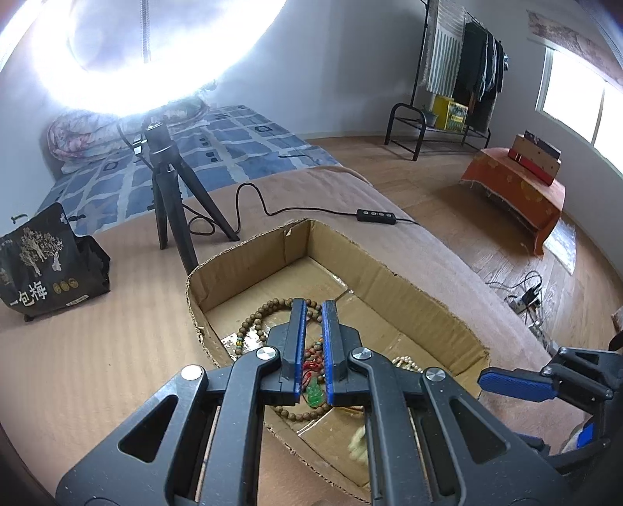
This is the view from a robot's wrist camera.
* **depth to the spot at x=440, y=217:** 1.033m.
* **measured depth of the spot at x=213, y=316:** 0.234m.
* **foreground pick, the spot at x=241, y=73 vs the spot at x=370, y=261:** The spot at x=370, y=261.
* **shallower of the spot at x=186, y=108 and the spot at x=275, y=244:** The spot at x=275, y=244.
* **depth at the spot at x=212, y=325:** 0.226m.
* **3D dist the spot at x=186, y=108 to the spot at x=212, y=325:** 0.896m.
